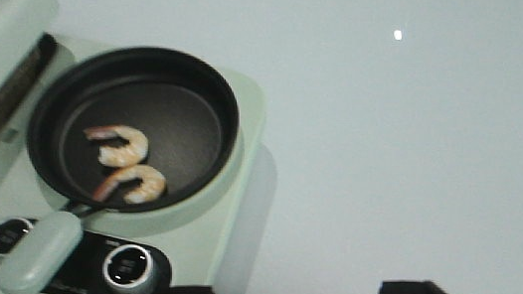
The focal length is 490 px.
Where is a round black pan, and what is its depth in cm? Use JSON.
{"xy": [163, 92], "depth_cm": 44.5}
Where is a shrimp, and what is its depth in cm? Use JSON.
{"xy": [119, 157], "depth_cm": 39.3}
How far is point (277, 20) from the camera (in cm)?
60.0
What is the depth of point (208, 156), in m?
0.408
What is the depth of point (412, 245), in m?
0.431
